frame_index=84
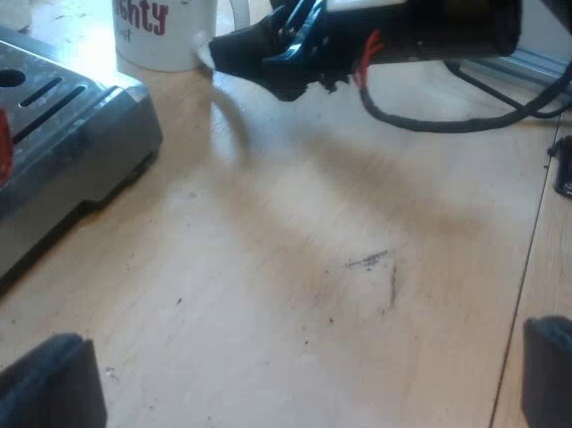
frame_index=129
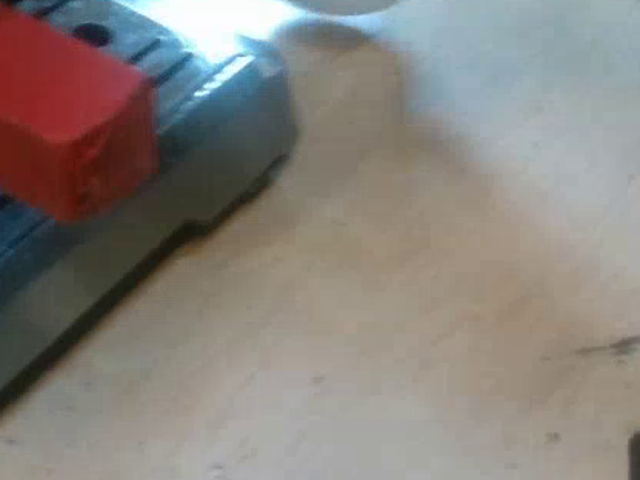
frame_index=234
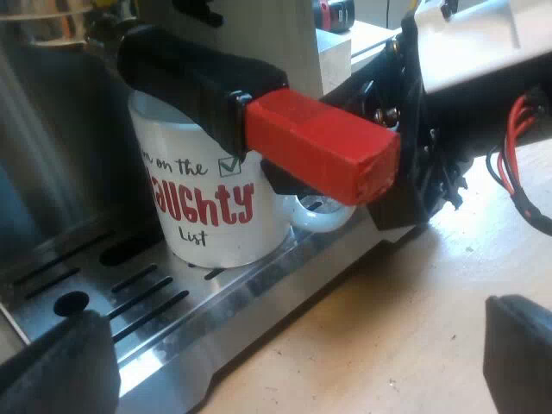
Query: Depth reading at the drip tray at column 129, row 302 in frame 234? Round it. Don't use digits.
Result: twenty-nine centimetres
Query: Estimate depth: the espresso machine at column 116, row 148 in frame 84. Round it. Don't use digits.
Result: thirty-six centimetres
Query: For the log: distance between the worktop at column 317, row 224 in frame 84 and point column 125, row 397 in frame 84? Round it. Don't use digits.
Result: sixteen centimetres
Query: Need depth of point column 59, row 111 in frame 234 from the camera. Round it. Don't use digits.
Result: thirty centimetres
